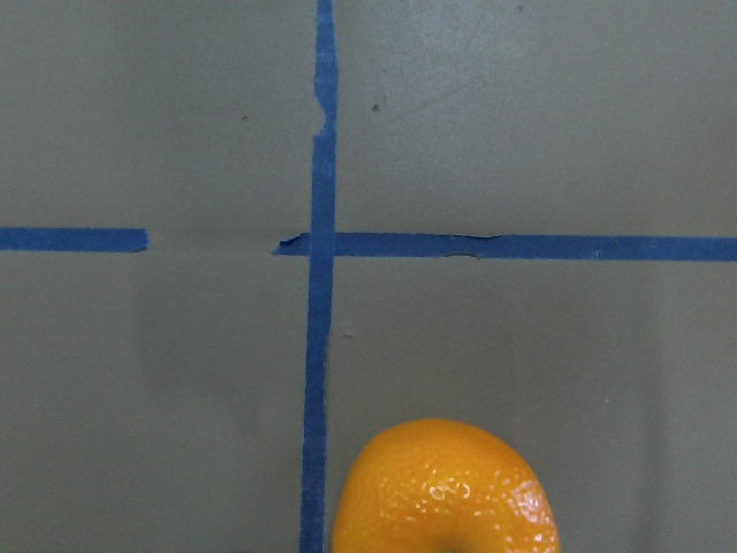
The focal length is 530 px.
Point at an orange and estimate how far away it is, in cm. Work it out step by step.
Pixel: (435, 484)
Edge pixels: (344, 486), (541, 486)
Size in the image = 541 - 344 = 197 px
True size: about 6.5 cm
Distance from the camera = focal length * true size / size in the image = 530 * 6.5 / 197 = 17.5 cm
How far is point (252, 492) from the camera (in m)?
0.21
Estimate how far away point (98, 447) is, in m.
0.21
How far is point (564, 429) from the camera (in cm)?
21.1
